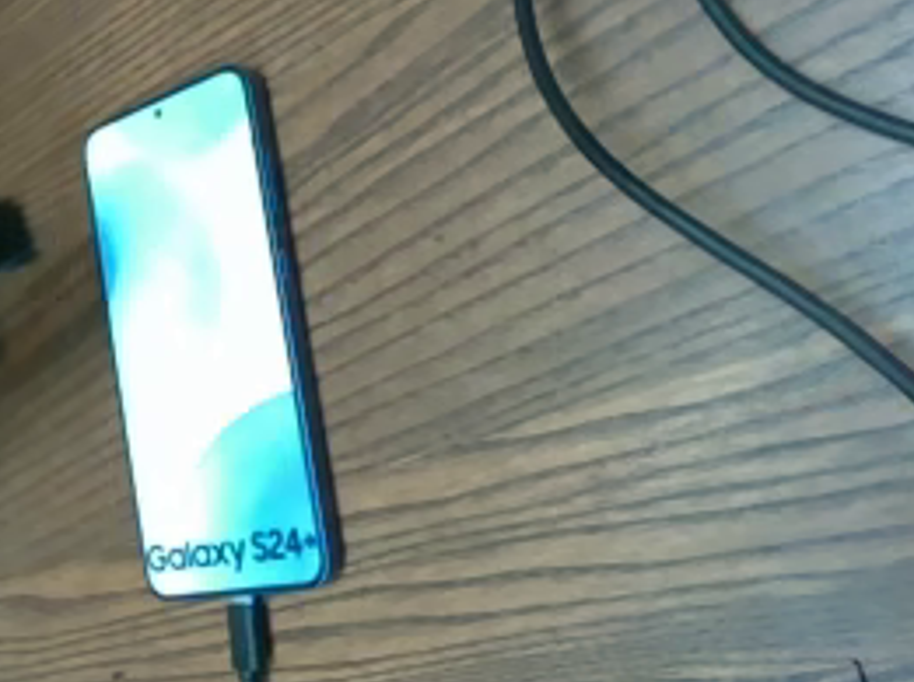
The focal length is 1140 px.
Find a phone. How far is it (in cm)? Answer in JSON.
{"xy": [180, 162], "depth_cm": 35.9}
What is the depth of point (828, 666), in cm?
25.7
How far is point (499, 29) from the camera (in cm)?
30.3
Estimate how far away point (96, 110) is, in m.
0.395
